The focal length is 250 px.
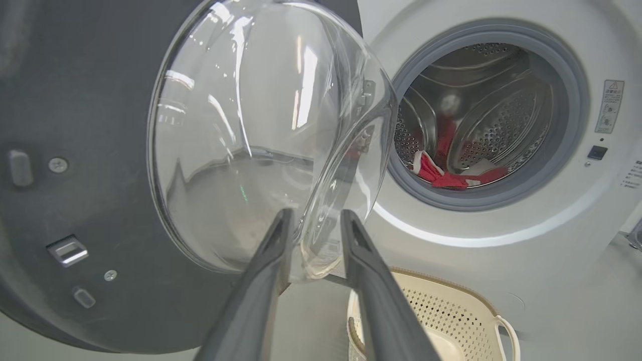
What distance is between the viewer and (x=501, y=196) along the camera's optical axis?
1.414ft

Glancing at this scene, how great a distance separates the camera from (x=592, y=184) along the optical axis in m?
0.374

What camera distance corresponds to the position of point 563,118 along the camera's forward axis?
0.361 metres

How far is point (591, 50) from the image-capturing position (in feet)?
1.030

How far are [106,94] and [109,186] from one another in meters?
0.049

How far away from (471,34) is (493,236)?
35.9cm

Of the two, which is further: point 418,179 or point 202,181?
point 418,179

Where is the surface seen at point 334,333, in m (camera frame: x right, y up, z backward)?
(0.032, -0.332, -0.514)

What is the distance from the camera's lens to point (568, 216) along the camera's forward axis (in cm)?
39.6

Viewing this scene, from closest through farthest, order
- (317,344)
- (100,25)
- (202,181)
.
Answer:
(100,25) < (202,181) < (317,344)

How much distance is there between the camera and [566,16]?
0.309m

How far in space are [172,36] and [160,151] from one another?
0.064 metres

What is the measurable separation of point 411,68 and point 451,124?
375 mm

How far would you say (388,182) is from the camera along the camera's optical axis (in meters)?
0.498

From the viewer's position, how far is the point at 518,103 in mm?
596

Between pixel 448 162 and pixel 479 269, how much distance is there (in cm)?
33.3

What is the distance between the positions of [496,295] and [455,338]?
122 mm

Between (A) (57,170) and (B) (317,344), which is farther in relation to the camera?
(B) (317,344)

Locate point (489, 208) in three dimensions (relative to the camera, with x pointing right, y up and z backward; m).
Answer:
(0.313, -0.062, -0.449)

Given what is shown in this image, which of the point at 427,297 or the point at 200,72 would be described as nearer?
the point at 200,72

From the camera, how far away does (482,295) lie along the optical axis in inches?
19.90

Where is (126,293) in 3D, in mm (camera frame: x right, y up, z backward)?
(-124, -77, -156)

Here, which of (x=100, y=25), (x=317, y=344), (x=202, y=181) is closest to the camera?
(x=100, y=25)
